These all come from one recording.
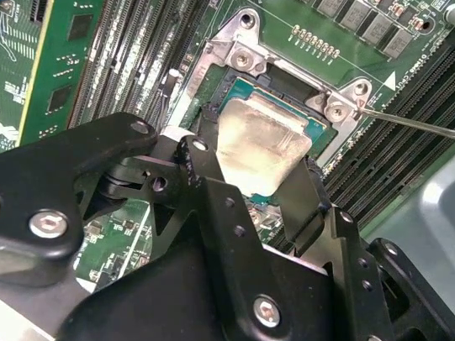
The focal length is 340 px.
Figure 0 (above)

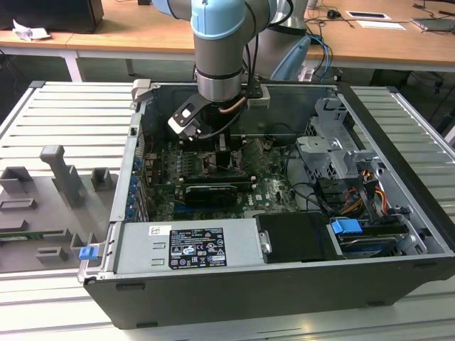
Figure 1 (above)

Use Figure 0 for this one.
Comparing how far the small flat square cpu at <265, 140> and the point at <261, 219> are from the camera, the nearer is the small flat square cpu at <265, 140>.
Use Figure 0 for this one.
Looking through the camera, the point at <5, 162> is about 3 inches away.
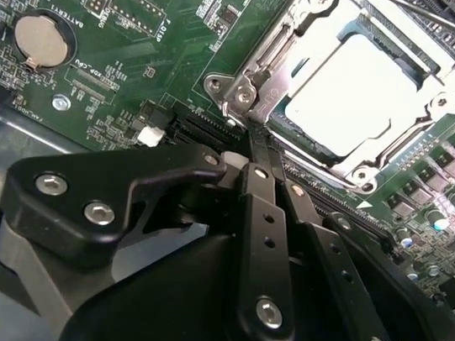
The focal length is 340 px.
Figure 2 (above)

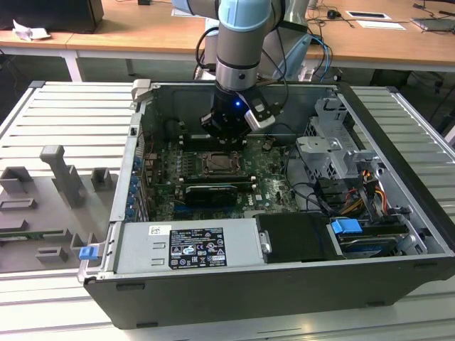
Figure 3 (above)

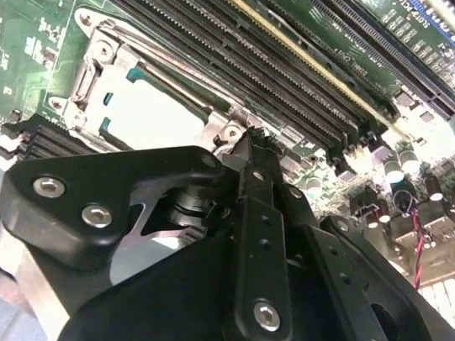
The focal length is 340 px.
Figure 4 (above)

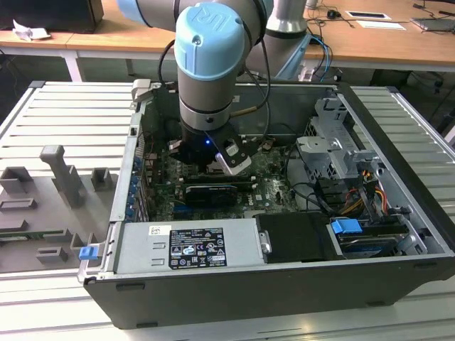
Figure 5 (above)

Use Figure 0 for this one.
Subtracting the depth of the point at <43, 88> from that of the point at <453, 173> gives 2 inches.
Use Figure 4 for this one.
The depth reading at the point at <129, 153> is 4 inches.
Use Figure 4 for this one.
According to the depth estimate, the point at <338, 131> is 6 inches from the camera.
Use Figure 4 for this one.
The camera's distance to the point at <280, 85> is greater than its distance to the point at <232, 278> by 3 inches.
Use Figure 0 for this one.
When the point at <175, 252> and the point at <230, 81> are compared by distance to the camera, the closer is the point at <175, 252>.
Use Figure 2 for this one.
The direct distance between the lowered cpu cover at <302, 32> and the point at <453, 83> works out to 3 inches.
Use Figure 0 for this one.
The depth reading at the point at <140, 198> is 4 inches.
